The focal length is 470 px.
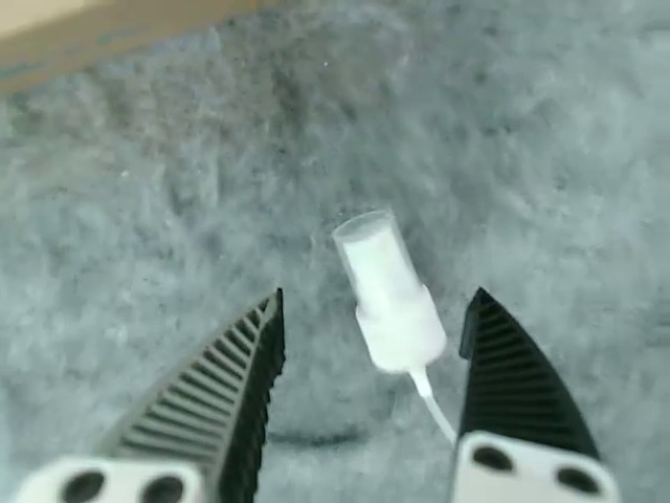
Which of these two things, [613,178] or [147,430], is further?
[613,178]

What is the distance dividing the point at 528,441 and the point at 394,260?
0.221 feet

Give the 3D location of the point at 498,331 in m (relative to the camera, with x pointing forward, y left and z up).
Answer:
(0.115, -0.040, -0.019)

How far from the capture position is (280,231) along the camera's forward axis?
0.499 ft

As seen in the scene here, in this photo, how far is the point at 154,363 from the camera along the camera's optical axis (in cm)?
15.7

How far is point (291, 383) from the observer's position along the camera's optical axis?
0.164m

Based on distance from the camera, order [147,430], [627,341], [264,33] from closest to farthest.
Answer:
1. [147,430]
2. [264,33]
3. [627,341]

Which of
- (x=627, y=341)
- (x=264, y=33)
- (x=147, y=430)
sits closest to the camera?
(x=147, y=430)

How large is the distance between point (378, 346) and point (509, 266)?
5.6 cm

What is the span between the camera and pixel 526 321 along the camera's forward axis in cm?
16.8

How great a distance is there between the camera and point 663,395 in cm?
18.2

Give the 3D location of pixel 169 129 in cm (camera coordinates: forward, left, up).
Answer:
(14.2, 4.9, 3.7)

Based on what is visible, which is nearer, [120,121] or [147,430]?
[147,430]

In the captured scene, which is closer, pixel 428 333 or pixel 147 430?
pixel 147 430

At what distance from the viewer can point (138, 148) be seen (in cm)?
14.2

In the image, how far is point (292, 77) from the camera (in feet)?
0.469

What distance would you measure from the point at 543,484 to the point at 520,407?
21 mm

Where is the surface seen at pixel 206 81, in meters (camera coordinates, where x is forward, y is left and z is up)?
(0.140, 0.038, 0.051)

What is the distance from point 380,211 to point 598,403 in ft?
0.372

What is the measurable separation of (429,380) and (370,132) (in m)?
0.089

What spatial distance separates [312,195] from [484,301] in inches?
2.42

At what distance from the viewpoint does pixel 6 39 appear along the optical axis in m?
0.084

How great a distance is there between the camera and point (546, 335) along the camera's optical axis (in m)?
0.171
